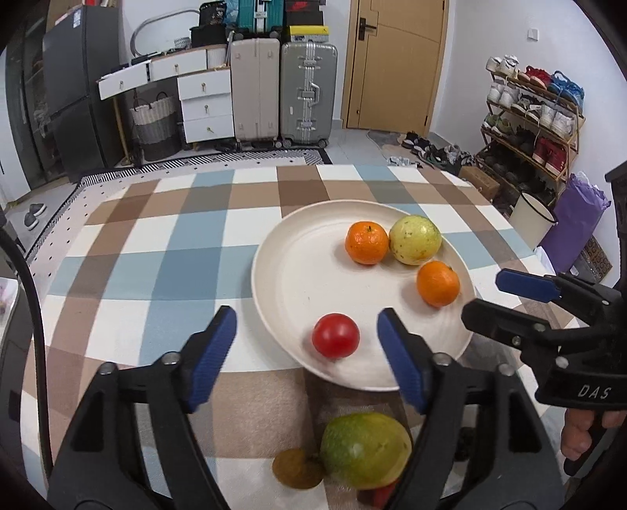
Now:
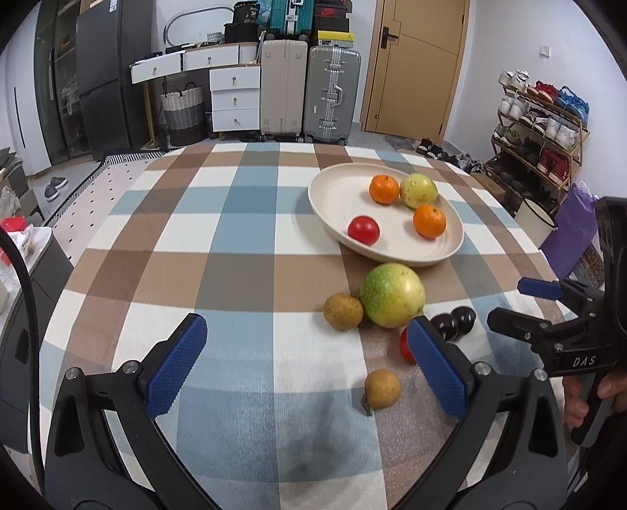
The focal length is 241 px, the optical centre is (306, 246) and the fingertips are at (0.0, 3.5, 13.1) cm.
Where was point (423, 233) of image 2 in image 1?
[430, 301]
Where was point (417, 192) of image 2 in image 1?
[414, 248]
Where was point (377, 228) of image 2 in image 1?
[355, 330]
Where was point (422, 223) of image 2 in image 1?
[428, 289]
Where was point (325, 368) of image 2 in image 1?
out of view
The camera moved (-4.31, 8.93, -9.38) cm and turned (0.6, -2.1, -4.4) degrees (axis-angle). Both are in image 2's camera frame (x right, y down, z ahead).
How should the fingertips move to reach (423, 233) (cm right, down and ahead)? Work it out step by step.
In image 1: (430, 301)
Lens distortion: too large to triangulate
Estimated depth ≈ 28.9 cm
Right of the camera ≈ 15.3 cm
Down from the camera ≈ -1.7 cm
From the fingertips = (right, down, depth) - fingertips = (15.3, -1.7, 28.9) - (0.0, 3.5, 13.1) = (15.3, -5.2, 15.8) cm
Between the fingers? no
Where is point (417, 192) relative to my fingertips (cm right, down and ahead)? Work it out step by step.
In image 1: (414, 248)
Lens distortion: too large to triangulate
Estimated depth ≈ 31.6 cm
Right of the camera ≈ 16.0 cm
Down from the camera ≈ -7.8 cm
From the fingertips = (right, down, depth) - fingertips = (16.0, -7.8, 31.6) - (0.0, 3.5, 13.1) = (16.0, -11.3, 18.5) cm
Between the fingers? no
